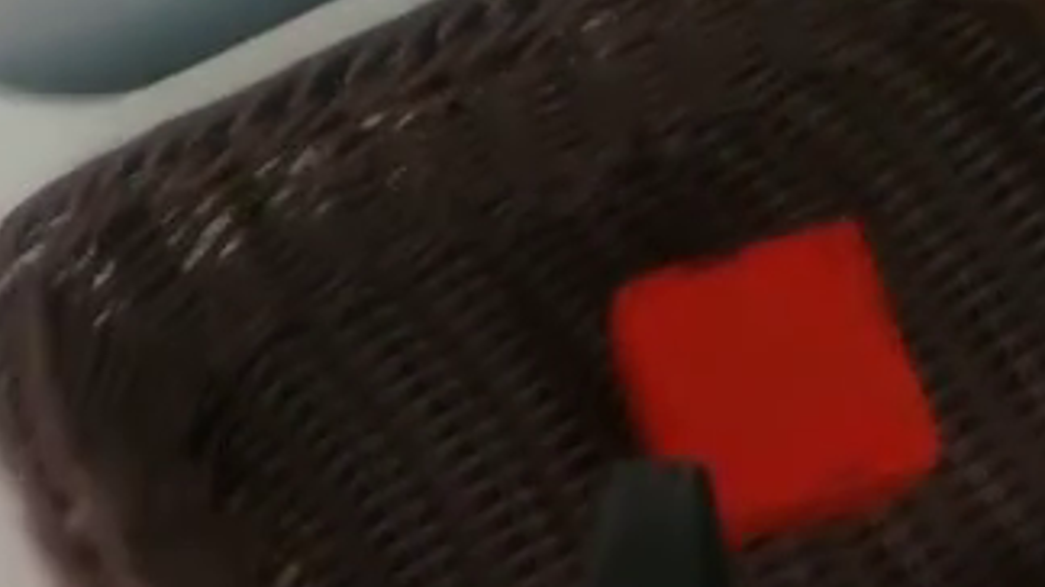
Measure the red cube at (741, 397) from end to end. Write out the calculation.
Actual size ≈ 5.4 cm
Endpoints: (638, 432), (904, 343)
Size in pixels = √((904 - 638)² + (432 - 343)²) = 280 px
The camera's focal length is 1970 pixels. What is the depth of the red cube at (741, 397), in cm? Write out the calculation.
Distance = focal length · actual size / size in pixels = 1970 · 5.4 / 280 = 38.0 cm
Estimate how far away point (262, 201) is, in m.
0.407
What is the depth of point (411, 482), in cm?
42.2
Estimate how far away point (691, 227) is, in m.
0.450
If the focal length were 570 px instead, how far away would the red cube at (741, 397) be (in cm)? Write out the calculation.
Distance = focal length · actual size / size in pixels = 570 · 5.4 / 280 = 11.0 cm
